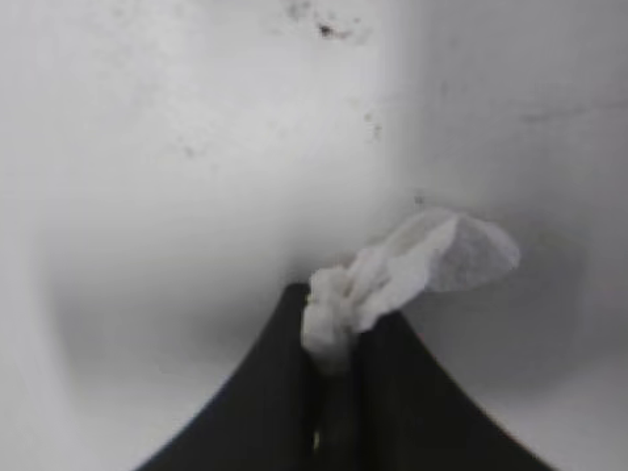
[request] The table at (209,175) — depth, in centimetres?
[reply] 10.7
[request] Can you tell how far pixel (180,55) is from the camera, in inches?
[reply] 3.8
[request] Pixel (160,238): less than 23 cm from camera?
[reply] Yes
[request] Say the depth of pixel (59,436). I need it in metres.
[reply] 0.138
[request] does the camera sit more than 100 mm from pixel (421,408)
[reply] No
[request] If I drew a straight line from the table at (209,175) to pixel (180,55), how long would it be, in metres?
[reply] 0.020
